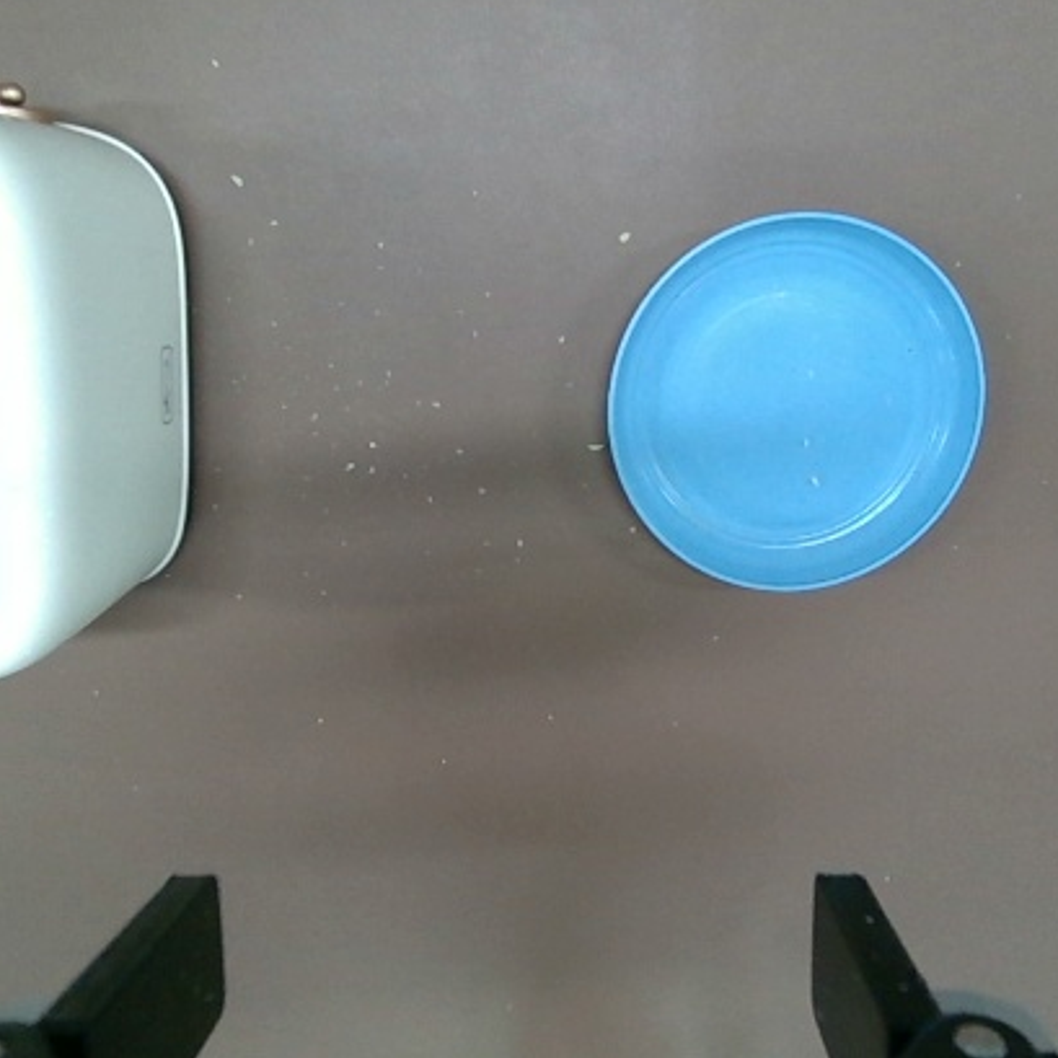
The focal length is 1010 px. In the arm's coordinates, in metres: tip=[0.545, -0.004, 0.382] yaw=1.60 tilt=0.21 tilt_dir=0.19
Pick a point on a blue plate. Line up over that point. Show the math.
Blue plate: pixel (795, 402)
Where the gripper would land: (538, 419)
Offset right in the image: about 0.137 m
Offset up in the image: about 0.006 m
Image right, in the arm's axes = (cos(yaw), sin(yaw)) = (cos(1.60), sin(1.60)) = (-0.029, 1.000)
Image up, in the arm's axes = (-sin(yaw), cos(yaw)) = (-1.000, -0.029)
Move = offset right * image right + offset up * image up = 0.137 * (-0.029, 1.000) + 0.006 * (-1.000, -0.029) = (-0.010, 0.137) m
New position = tip + move = (0.545, -0.004) + (-0.010, 0.137) = (0.535, 0.133) m
Distance to move = sqrt((-0.010)^2 + 0.137^2) = 0.137 m
Lined up before the move (within 0.02 m)? 0.137 >= 0.02, so no
